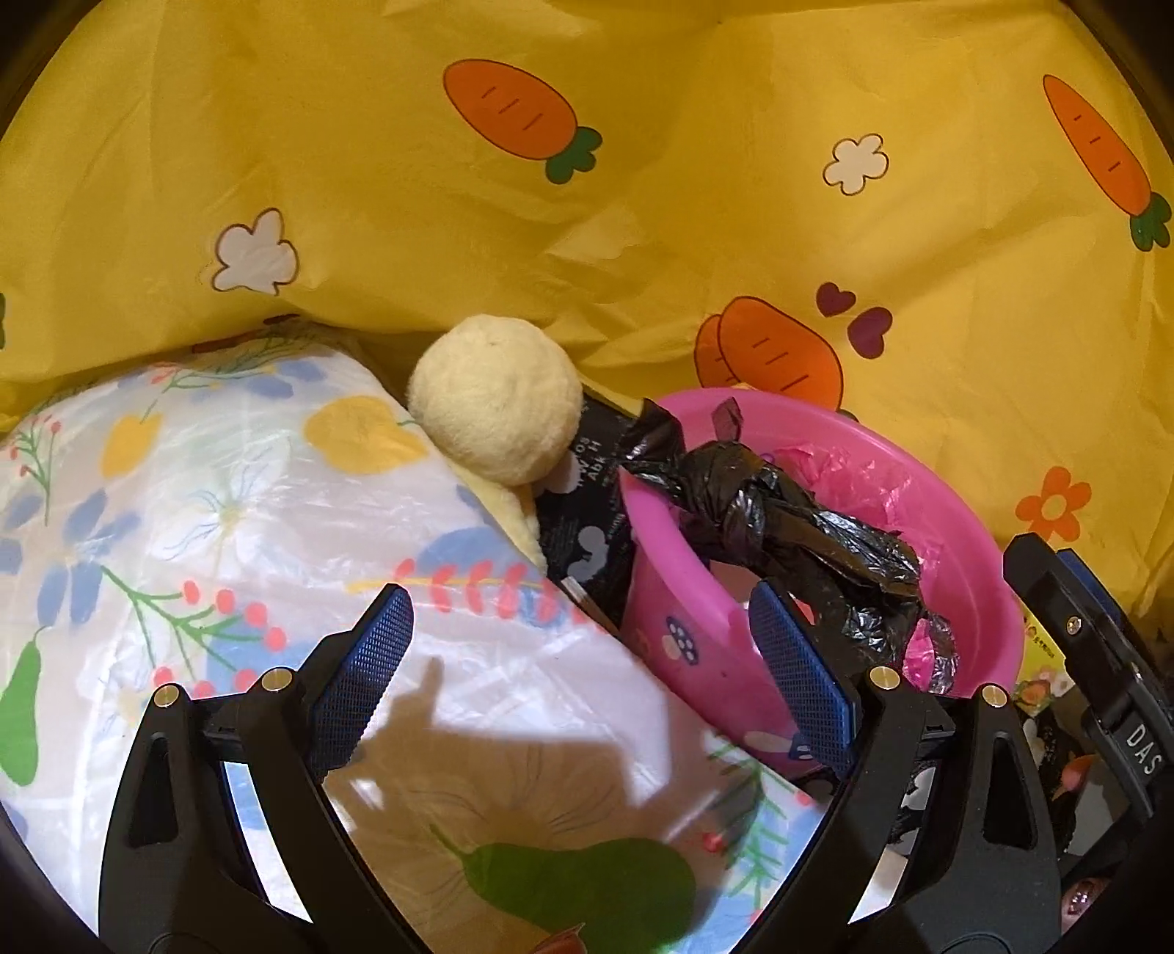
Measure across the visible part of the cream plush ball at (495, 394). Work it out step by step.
Real span ≈ 13.4 cm
Opposite edges: (431, 346), (566, 447)
Span in pixels = √((566 - 431)² + (447 - 346)²) = 169 px
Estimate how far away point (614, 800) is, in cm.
13.4
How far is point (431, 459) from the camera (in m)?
0.259
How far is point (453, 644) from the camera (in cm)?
17.3
